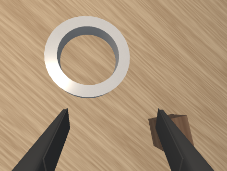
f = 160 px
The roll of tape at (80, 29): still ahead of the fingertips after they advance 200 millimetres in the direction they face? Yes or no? no
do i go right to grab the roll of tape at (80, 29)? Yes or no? no
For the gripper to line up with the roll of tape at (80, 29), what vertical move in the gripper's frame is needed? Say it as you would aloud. up by forty-eight millimetres
